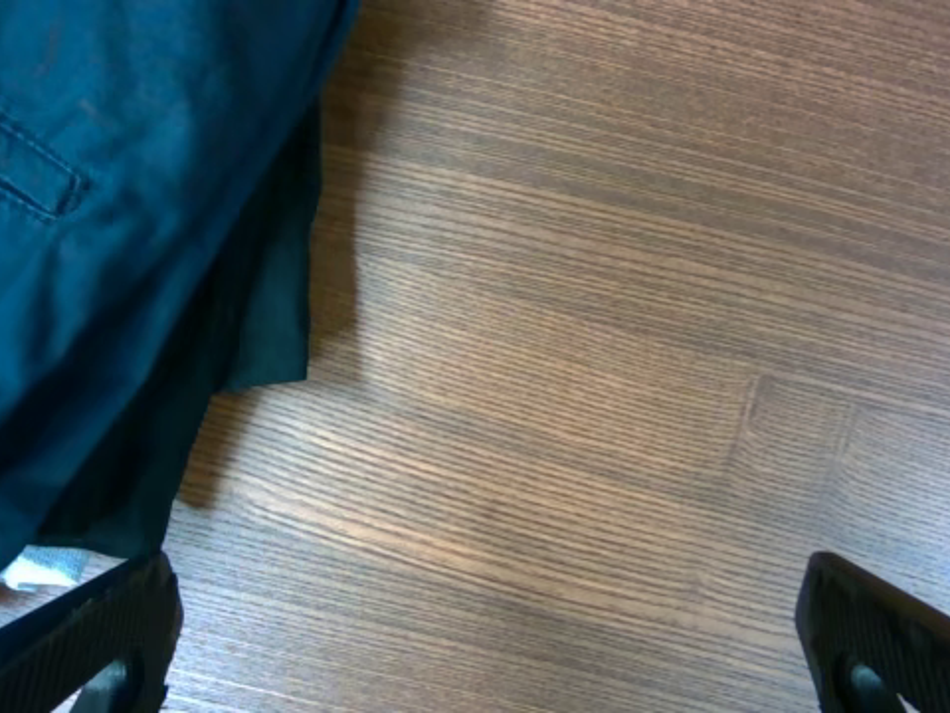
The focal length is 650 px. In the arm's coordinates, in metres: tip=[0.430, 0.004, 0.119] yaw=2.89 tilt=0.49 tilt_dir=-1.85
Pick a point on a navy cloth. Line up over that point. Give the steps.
Navy cloth: pixel (82, 121)
Where the gripper would land: (486, 469)
Gap right in the image ≈ -0.095 m
Gap up in the image ≈ 0.089 m
Image right, in the arm's axes = (cos(yaw), sin(yaw)) = (cos(2.89), sin(2.89)) = (-0.969, 0.249)
Image up, in the arm's axes = (-sin(yaw), cos(yaw)) = (-0.249, -0.969)
Move = gap right × image right + gap up × image up = -0.095 × (-0.969, 0.249) + 0.089 × (-0.249, -0.969) = (0.070, -0.110) m
Goal = tip + move = (0.430, 0.004) + (0.070, -0.110) = (0.500, -0.106) m
Distance to move = √(0.070² + (-0.110)²) = 0.130 m
Already lined up (within 0.02 m)? 0.130 ≥ 0.02, so no
